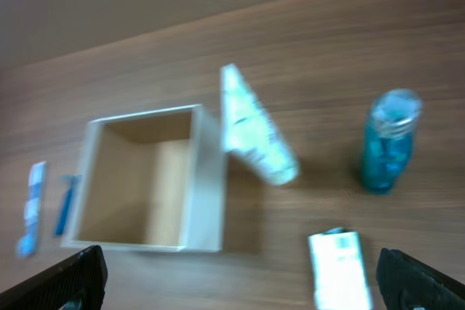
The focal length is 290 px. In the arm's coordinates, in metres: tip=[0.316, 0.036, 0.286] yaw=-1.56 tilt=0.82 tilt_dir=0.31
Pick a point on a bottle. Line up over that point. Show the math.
Bottle: at (394, 113)
Spot straight below the gripper: (317, 259)
Offset right in the picture ≈ 0.079 m
Offset up in the picture ≈ 0.107 m
Picture right, in the arm's axes = (cos(yaw), sin(yaw)) = (cos(-1.56), sin(-1.56)) = (0.011, -1.000)
Picture up, in the arm's axes = (-sin(yaw), cos(yaw)) = (1.000, 0.011)
Move = offset right * picture right + offset up * picture up = 0.079 * (0.011, -1.000) + 0.107 * (1.000, 0.011) = (0.108, -0.078) m
Target = tip + move = (0.316, 0.036) + (0.108, -0.078) = (0.424, -0.042) m
Length of the move = sqrt(0.108^2 + (-0.078)^2) = 0.133 m
Lined up already (within 0.02 m)? 0.133 >= 0.02, so no
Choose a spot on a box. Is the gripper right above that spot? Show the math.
Box: at (149, 205)
Spot straight below the gripper: (317, 259)
Offset right in the picture ≈ -0.272 m
Offset up in the picture ≈ 0.083 m
Picture right, in the arm's axes = (cos(yaw), sin(yaw)) = (cos(-1.56), sin(-1.56)) = (0.011, -1.000)
Picture up, in the arm's axes = (-sin(yaw), cos(yaw)) = (1.000, 0.011)
Move = offset right * picture right + offset up * picture up = -0.272 * (0.011, -1.000) + 0.083 * (1.000, 0.011) = (0.080, 0.273) m
Target = tip + move = (0.316, 0.036) + (0.080, 0.273) = (0.396, 0.309) m
Length of the move = sqrt(0.080^2 + 0.273^2) = 0.284 m
Lined up (within 0.02 m)? 0.284 >= 0.02, so no
